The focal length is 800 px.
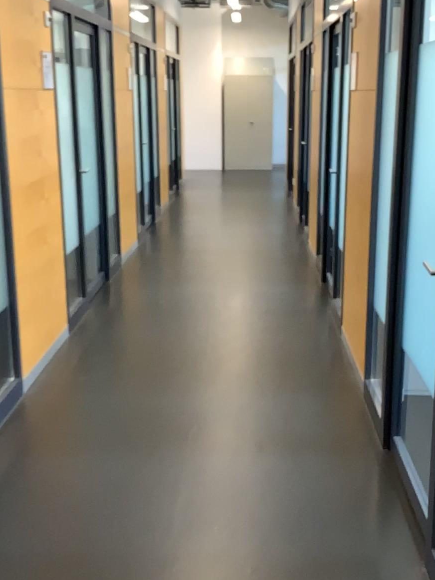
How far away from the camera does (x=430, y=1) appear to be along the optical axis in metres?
4.17

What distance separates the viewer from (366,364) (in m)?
4.15

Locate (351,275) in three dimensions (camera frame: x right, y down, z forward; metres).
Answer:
(0.75, -0.08, 4.43)

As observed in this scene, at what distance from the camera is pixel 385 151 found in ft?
12.5

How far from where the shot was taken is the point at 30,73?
170 inches

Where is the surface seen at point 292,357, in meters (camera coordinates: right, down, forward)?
(0.45, 0.40, 4.80)

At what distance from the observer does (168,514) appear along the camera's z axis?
3045mm

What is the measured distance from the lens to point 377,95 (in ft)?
12.6

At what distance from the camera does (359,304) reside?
168 inches

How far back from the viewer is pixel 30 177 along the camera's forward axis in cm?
439

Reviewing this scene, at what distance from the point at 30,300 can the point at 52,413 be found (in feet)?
2.32

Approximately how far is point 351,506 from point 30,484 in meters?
1.29

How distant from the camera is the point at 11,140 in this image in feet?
13.7

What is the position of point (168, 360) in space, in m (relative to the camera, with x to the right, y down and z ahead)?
(-0.29, 0.42, 4.75)
